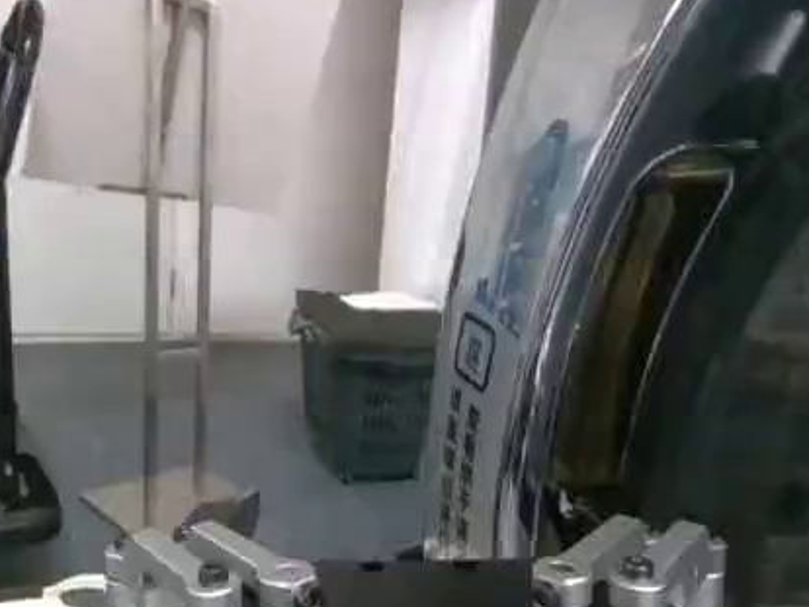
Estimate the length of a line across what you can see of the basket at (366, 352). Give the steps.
Real size ≈ 40.9 cm
Opposite edges: (346, 481), (366, 310)
Size in the image = √((366 − 346)² + (481 − 310)²) = 172 px
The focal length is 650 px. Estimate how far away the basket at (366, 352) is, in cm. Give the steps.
Distance from the camera = focal length × real size / size in the image = 650 × 40.9 / 172 = 154.6 cm
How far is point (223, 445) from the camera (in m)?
1.75
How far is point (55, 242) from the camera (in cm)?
261.7
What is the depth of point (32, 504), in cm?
90.2
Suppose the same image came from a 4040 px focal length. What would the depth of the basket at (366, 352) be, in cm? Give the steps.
Distance from the camera = focal length × real size / size in the image = 4040 × 40.9 / 172 = 960.7 cm
